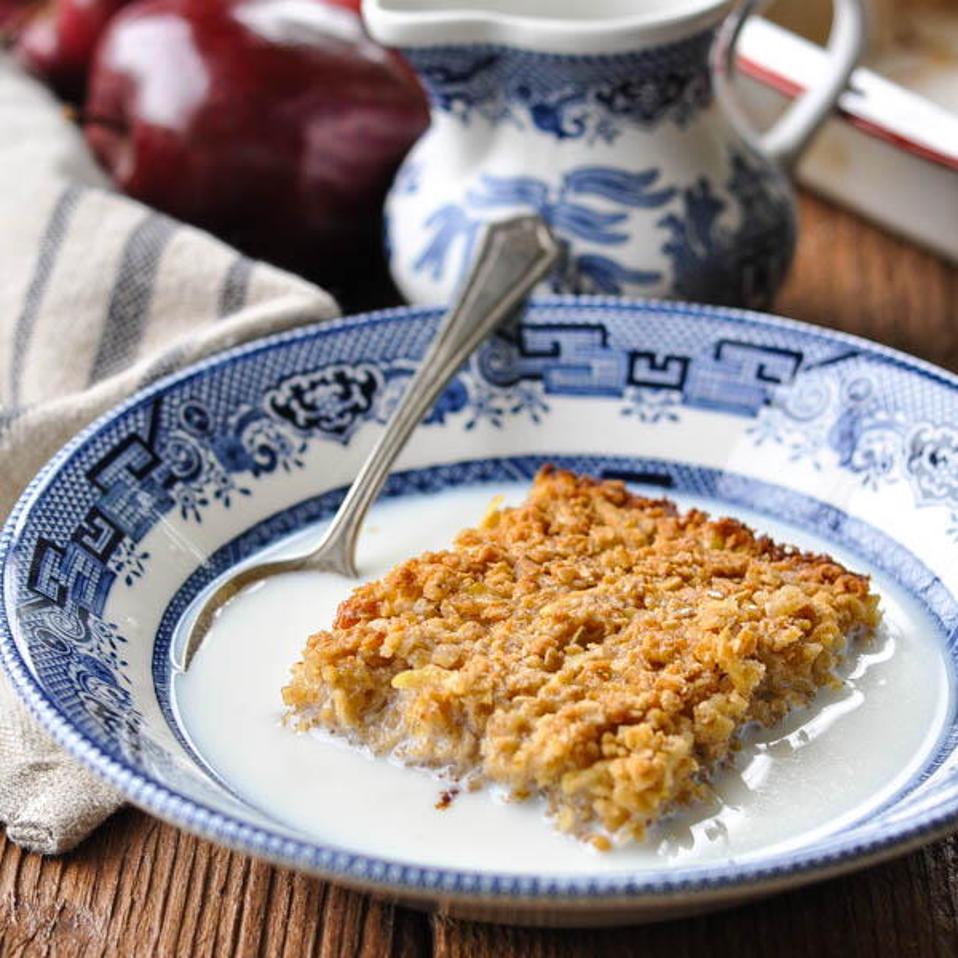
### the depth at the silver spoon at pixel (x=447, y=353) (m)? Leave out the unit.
0.415

